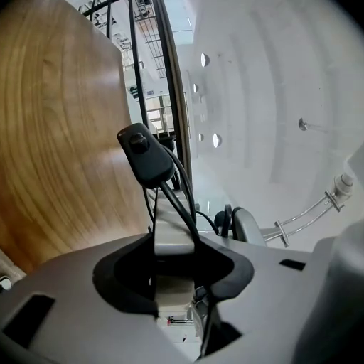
Query: whats closer to the camera the point at (x=77, y=234) or the point at (x=237, y=124)
Result: the point at (x=77, y=234)
Query: Guess how far the point at (x=254, y=106) is from the lens. I need it in mm.
Result: 2711 millimetres
Query: What's the depth to the point at (x=137, y=227)? I need it in mm.
Result: 477 millimetres
Query: ok so the point at (x=93, y=237) and the point at (x=129, y=206), which one is further away from the camera in this shot
Result: the point at (x=129, y=206)
Query: Where along the depth axis is the point at (x=87, y=128), counting from the camera? I need it in mm.
Result: 204 millimetres
Query: How much distance lies between the point at (x=237, y=124) and the point at (x=137, y=227), point to point? I need it in mm.
Result: 4777 millimetres
Query: What's the distance between the point at (x=129, y=206) and the point at (x=87, y=128)? I need it in mm.
Result: 336 millimetres
